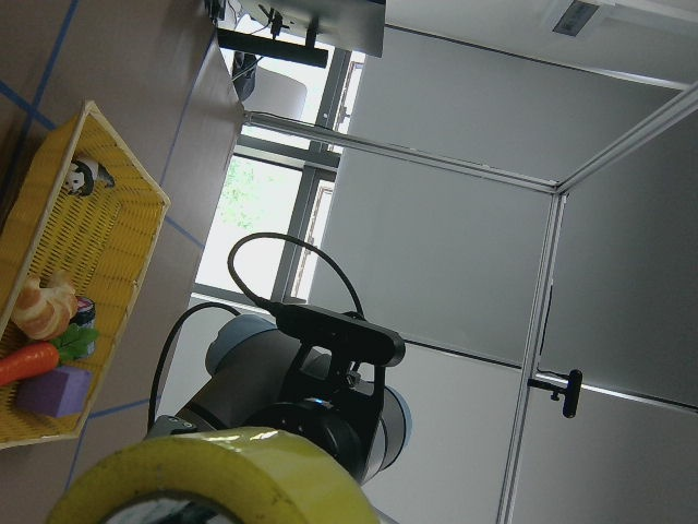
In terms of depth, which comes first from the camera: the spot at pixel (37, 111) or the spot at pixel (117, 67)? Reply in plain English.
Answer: The spot at pixel (37, 111) is closer to the camera.
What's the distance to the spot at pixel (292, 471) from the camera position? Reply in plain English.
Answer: It's 6.9 inches away.
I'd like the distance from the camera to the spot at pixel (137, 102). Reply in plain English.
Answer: Roughly 31.8 inches from the viewpoint.
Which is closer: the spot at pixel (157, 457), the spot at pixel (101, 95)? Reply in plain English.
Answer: Going with the spot at pixel (157, 457).
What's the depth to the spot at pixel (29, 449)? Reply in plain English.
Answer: Depth: 29.0 inches.
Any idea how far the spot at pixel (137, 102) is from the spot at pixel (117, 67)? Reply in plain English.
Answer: Just about 3.3 inches.
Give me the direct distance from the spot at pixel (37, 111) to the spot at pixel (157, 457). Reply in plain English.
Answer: My estimate is 22.2 inches.
